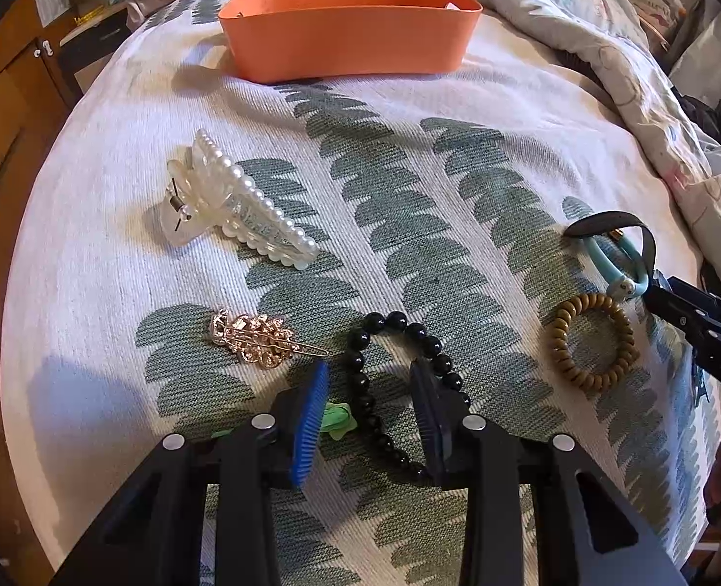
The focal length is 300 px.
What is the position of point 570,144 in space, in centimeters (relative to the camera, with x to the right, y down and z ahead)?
(16.5, -11.7, 17.6)

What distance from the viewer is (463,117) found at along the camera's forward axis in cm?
17.2

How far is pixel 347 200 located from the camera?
158 millimetres

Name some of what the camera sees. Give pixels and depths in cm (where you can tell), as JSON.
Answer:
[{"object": "gold clip", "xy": [255, 338], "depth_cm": 12.2}, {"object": "orange basket", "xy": [348, 33], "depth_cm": 14.8}, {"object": "brown spiral hair tie", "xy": [557, 333]}, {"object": "black bead bracelet", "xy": [363, 392]}]

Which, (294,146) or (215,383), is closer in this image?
(215,383)

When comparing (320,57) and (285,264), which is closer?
(285,264)

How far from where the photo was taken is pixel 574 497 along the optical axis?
0.043 m

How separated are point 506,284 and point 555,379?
0.184 feet

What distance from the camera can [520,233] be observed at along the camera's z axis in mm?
151

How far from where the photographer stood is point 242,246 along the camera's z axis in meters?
0.142

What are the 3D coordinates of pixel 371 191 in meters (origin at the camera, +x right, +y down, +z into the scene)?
(0.006, -0.056, 0.161)

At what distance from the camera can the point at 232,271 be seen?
0.135 meters

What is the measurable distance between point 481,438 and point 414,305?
78 millimetres

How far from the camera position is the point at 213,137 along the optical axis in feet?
0.527

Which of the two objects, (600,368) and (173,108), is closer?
(600,368)

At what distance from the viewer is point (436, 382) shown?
0.099 m

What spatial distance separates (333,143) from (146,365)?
155mm

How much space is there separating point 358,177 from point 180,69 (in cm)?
20.8
